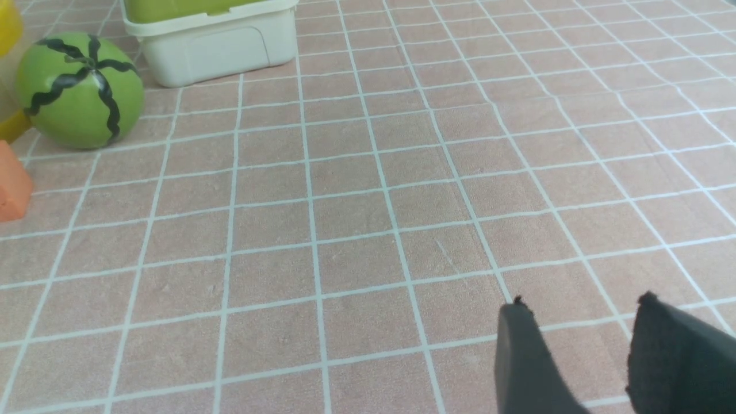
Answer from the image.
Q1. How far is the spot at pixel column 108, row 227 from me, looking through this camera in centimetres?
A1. 34.2

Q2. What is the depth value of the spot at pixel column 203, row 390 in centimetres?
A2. 25.1

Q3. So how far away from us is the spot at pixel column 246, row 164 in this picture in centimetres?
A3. 37.9

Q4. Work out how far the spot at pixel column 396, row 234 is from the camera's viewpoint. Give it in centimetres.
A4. 31.5

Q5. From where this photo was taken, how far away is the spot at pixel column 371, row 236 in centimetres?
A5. 31.6

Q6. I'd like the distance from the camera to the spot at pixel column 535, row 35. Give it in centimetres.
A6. 51.0

